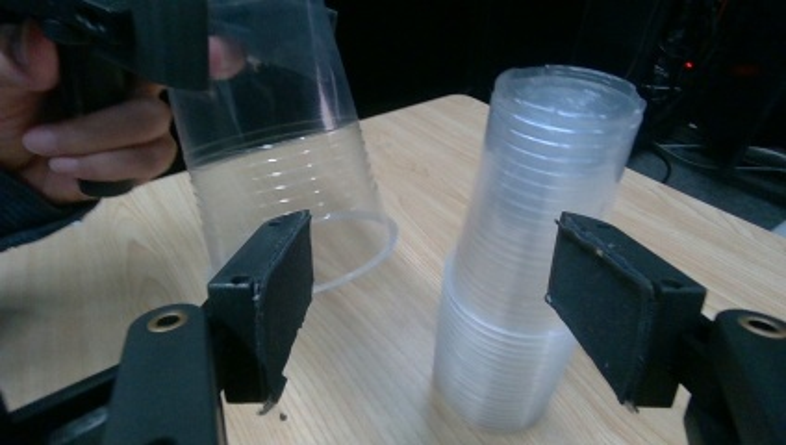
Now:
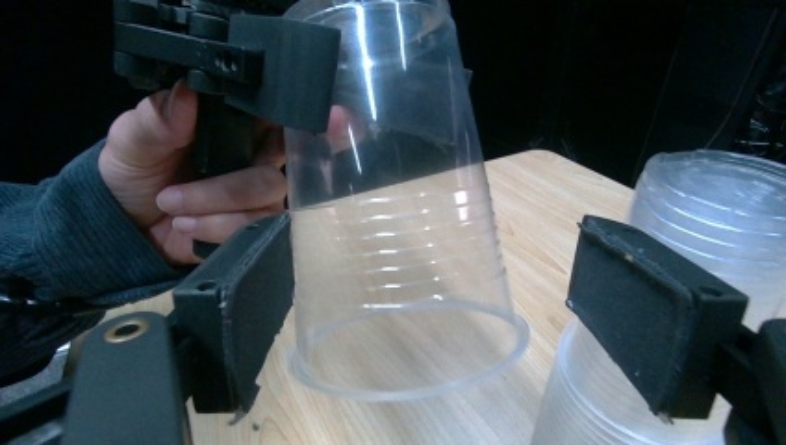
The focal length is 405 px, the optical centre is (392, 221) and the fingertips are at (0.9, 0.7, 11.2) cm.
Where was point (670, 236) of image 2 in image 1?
[518, 145]
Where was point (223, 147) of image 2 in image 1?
[94, 87]
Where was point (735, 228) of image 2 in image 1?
[564, 130]
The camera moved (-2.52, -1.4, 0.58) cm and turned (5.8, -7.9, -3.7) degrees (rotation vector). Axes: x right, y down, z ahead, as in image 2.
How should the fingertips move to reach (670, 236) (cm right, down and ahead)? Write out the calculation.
Same point in image 1: (518, 145)
Lens distortion: small
Corrected for the turn = (518, 145) rotated by (-5.8, 7.9, 3.7) degrees = (584, 194)
Shift in x = 584 - 670 = -86 px
Pixels from centre = 584 - 392 = 192 px
Depth = (focal length * move right - pixels from centre * move ahead) / shift = (405 * (-2.52) - 192 * 0.58) / (-86) = (-1020.6 - 111.36) / (-86) = -1131.96 / (-86) = 13.2 cm
Right of the camera = (x - centre x) * depth / focal length = (670 - 392) * 13.2 / 405 = 9.1 cm
Down from the camera = (y - centre y) * depth / focal length = (236 - 221) * 13.2 / 405 = 0.5 cm
Offset = (right, down, depth) - fingertips = (9.1, 0.5, 13.2) - (0.9, 0.7, 11.2) = (8.2, -0.2, 2.0) cm
If I closed now, would that point be between the fingertips? no
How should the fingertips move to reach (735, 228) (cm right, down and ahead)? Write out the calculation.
Same point in image 1: (564, 130)
Lens distortion: small
Corrected for the turn = (564, 130) rotated by (-5.8, 7.9, 3.7) degrees = (636, 181)
Shift in x = 636 - 735 = -99 px
Pixels from centre = 636 - 392 = 244 px
Depth = (focal length * move right - pixels from centre * move ahead) / shift = (405 * (-2.52) - 244 * 0.58) / (-99) = (-1020.6 - 141.52) / (-99) = -1162.12 / (-99) = 11.7 cm
Right of the camera = (x - centre x) * depth / focal length = (735 - 392) * 11.7 / 405 = 9.9 cm
Down from the camera = (y - centre y) * depth / focal length = (228 - 221) * 11.7 / 405 = 0.2 cm
Offset = (right, down, depth) - fingertips = (9.9, 0.2, 11.7) - (0.9, 0.7, 11.2) = (9.0, -0.5, 0.5) cm
If I closed now, would that point be between the fingertips? no
